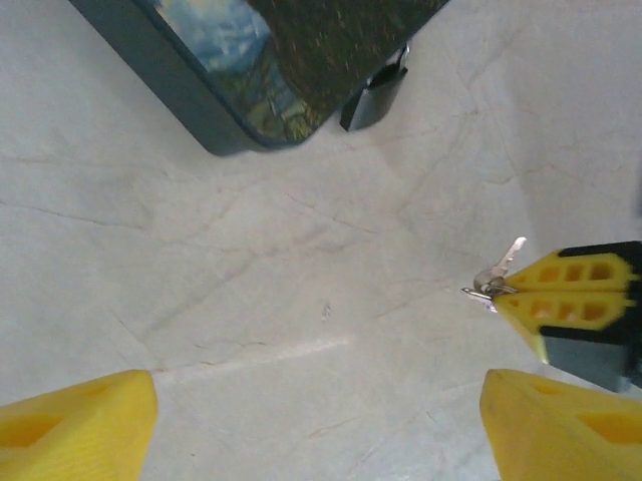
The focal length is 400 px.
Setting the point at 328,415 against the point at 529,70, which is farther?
the point at 529,70

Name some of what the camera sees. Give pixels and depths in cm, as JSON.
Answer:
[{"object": "padlock", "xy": [373, 92], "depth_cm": 18.4}, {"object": "starry-night box", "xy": [241, 70], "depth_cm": 11.1}]

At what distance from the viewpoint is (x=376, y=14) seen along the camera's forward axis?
0.418ft

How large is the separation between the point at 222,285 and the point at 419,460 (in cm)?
19.0

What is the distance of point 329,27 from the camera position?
0.121 m

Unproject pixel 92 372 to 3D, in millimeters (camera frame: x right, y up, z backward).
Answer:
(-98, -57, -172)

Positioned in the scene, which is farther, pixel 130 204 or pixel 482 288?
pixel 482 288

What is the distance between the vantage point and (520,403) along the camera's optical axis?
77 millimetres

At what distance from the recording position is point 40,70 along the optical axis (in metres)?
0.151

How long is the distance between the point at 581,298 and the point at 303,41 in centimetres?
16.8

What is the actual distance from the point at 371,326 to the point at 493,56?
0.621 feet

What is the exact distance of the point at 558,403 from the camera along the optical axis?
7.2 cm

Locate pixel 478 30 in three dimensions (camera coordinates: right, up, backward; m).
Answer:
(0.103, 0.133, -0.244)

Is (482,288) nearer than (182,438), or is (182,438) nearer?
(182,438)

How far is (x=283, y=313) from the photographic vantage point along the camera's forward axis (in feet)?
0.684

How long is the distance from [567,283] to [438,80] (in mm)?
134

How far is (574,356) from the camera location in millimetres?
184

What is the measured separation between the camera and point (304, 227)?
208mm
